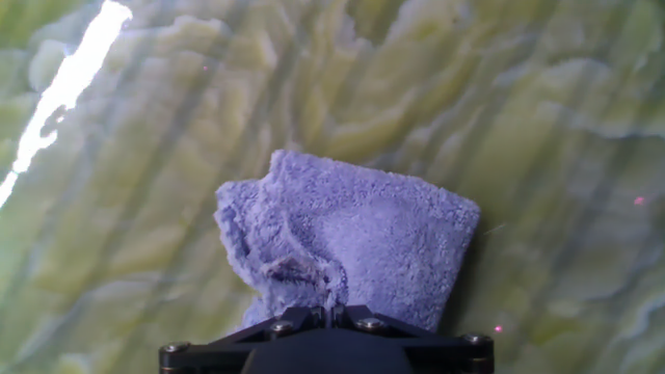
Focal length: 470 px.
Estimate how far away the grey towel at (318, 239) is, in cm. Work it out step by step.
Actual size ≈ 12.1 cm
Edges: (221, 238), (468, 242)
Apparent size = √((468 − 221)² + (242 − 238)²) = 247 px
Distance from the camera = focal length × actual size / apparent size = 470 × 12.1 / 247 = 23.0 cm
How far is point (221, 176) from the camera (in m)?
0.281
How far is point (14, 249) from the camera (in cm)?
28.5
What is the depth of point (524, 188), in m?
0.277
